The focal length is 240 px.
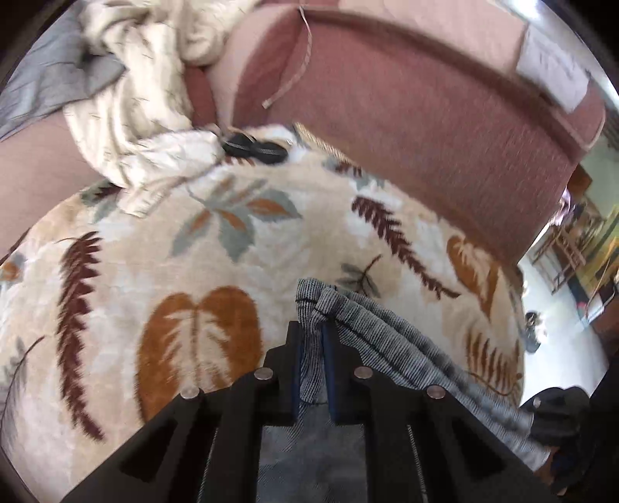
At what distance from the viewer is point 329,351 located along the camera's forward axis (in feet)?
0.327

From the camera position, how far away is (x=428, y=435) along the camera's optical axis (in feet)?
0.179

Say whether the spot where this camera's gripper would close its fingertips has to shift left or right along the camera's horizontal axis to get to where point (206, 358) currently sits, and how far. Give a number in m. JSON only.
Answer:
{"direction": "left", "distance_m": 0.080}

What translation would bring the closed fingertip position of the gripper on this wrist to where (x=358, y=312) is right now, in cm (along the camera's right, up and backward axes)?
(3.0, 0.7, -0.6)

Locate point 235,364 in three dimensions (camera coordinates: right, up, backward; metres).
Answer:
(-0.057, -0.076, -0.169)

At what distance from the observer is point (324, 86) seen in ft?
1.417

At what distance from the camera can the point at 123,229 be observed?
0.711ft

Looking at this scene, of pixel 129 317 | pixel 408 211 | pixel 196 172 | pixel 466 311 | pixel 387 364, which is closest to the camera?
pixel 387 364

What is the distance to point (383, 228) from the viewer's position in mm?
327

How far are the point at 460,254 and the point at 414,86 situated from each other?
1.145 ft

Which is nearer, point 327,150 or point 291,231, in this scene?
point 291,231

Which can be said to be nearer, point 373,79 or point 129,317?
point 129,317

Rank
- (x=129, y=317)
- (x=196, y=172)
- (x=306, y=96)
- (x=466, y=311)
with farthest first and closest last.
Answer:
(x=306, y=96) > (x=196, y=172) > (x=466, y=311) > (x=129, y=317)

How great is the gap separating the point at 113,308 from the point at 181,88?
35.5cm

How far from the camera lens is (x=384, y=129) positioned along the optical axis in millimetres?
421

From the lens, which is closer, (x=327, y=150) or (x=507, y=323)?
(x=507, y=323)

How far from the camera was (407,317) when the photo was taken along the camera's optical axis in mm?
231

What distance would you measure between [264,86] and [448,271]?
1.837 feet

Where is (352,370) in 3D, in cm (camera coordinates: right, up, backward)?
(1.7, -4.0, -8.4)

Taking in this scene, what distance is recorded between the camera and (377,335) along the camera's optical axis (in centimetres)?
13.3

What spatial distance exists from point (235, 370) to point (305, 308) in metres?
0.081

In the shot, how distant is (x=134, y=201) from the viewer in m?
0.233

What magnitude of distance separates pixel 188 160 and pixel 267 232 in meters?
0.165

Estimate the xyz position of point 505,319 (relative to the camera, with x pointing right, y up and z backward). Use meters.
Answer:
(0.289, -0.078, -0.252)

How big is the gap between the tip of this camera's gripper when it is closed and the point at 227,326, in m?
0.089

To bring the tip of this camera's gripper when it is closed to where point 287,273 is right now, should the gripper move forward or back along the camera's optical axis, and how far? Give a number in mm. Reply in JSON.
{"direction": "forward", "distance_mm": 105}

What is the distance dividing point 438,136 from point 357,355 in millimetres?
470
